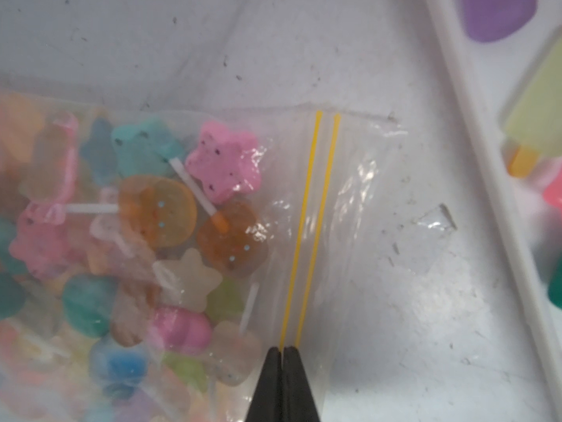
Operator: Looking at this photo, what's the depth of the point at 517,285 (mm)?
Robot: Its depth is about 78 millimetres.
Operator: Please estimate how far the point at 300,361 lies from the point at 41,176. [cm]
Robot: Estimated: 10.1 centimetres.
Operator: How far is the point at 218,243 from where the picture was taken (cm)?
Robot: Roughly 8.3 centimetres from the viewpoint.
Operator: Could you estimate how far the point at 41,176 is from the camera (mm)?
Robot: It's roughly 88 millimetres from the lens.
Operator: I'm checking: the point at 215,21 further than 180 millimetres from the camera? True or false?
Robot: false
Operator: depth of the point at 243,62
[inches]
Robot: About 3.3 inches from the camera.
